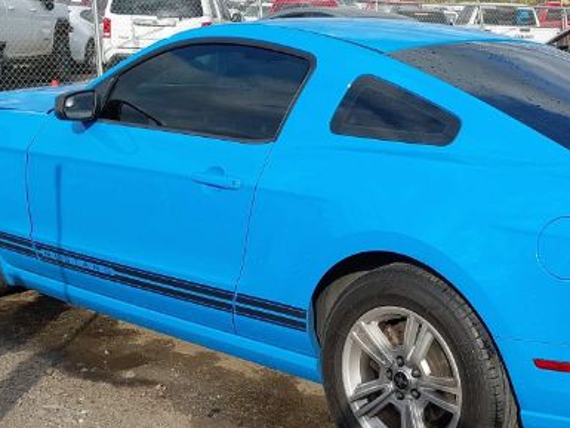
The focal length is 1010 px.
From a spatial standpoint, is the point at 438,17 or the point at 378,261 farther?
the point at 438,17

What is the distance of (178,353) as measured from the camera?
15.9 feet

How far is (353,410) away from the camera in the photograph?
3.55 metres

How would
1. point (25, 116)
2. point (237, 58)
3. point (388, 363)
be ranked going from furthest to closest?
point (25, 116) → point (237, 58) → point (388, 363)

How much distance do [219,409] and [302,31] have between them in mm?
1560

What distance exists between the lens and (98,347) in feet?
16.2

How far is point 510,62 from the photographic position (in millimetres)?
3886

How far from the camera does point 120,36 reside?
52.3 feet

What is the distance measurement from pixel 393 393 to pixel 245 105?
129cm

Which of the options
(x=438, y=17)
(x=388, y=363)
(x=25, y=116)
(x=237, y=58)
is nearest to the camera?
(x=388, y=363)

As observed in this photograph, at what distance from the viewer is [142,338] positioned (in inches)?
199

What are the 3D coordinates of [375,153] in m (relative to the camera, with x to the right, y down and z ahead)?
(0.31, -0.21, 3.46)

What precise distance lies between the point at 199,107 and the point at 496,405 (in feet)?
5.86

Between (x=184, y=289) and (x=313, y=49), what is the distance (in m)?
1.07

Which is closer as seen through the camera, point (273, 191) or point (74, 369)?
point (273, 191)

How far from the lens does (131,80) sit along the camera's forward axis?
4.53m

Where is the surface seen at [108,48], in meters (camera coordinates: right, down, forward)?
(-2.71, -2.58, 16.28)

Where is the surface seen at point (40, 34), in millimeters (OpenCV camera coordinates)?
(-3770, -2795, 16458)

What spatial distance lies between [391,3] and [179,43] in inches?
707

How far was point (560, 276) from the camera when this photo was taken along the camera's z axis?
115 inches

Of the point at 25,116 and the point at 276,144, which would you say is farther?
the point at 25,116

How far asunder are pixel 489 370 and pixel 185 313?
4.79ft

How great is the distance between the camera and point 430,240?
3.20 metres
